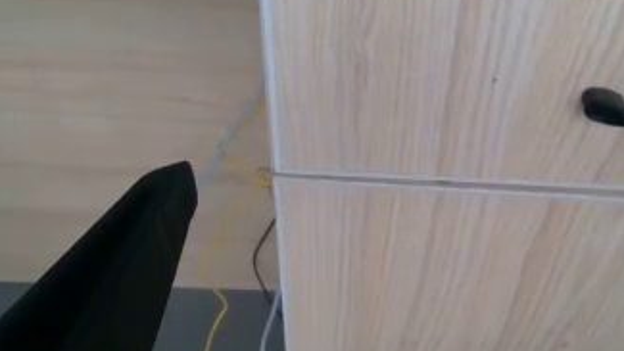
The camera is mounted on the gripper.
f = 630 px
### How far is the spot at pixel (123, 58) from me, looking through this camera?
~87.8 cm

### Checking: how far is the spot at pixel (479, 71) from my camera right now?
~30.8 cm

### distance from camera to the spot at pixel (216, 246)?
~112.5 cm

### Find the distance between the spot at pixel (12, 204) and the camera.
~111.3 cm

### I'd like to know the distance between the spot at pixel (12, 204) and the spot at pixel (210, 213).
~32.8 cm

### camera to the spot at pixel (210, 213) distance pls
~107.6 cm

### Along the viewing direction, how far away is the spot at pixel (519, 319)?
~46.0 cm

